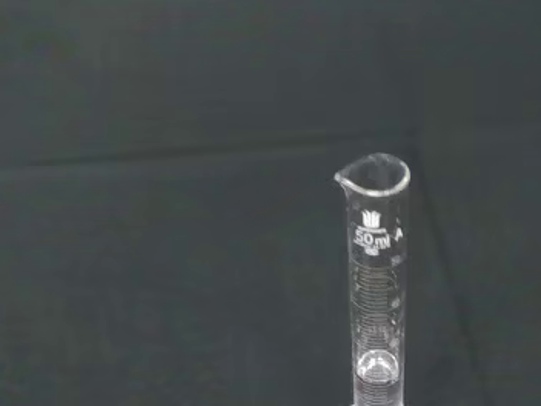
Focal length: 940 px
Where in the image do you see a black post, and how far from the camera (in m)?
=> Not found
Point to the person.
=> Not found
